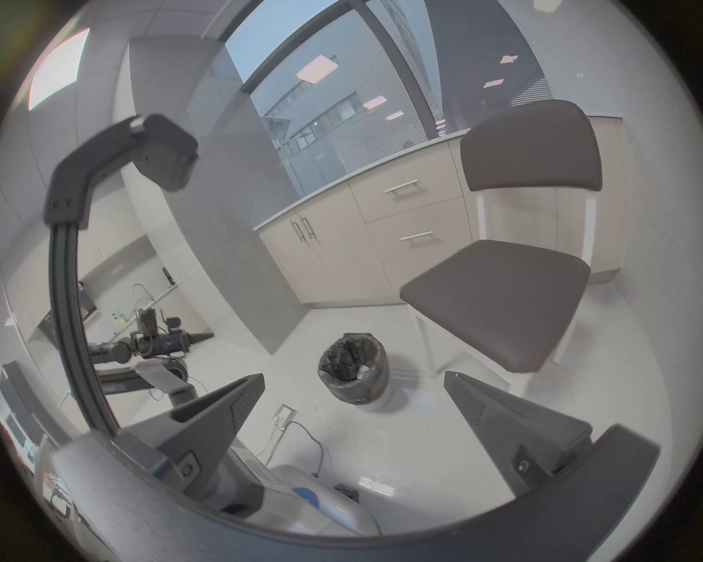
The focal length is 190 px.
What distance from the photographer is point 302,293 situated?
143.5 cm

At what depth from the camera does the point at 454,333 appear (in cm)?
32.6

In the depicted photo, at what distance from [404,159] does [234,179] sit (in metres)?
1.137

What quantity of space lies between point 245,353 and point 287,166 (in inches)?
64.42

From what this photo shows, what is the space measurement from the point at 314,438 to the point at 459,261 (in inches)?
32.95

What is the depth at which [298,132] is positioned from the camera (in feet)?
4.075

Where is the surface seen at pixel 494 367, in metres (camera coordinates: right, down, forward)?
(0.261, 0.157, 0.278)

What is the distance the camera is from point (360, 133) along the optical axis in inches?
43.13

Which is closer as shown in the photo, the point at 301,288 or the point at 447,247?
the point at 447,247

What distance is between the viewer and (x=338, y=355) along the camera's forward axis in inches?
27.69

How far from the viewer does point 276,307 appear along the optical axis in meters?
1.319

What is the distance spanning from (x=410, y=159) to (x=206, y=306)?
68.32 inches

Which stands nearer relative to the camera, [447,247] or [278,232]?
[447,247]

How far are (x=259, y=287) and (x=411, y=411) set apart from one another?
1.136 m

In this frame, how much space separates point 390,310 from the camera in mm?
1154

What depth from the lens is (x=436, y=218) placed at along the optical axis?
2.390ft

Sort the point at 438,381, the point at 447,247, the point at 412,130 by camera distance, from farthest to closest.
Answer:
the point at 412,130 > the point at 447,247 > the point at 438,381

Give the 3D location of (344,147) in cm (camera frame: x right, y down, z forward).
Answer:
(-4.5, -96.1, 119.4)

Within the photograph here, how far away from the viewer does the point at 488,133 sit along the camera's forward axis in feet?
1.158

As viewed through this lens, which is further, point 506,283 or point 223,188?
point 223,188

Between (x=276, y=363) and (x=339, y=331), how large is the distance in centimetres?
46.7

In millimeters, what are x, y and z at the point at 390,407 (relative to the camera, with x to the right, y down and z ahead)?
(150, 481, 642)

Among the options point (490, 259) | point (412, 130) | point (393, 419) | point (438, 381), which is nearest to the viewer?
point (490, 259)
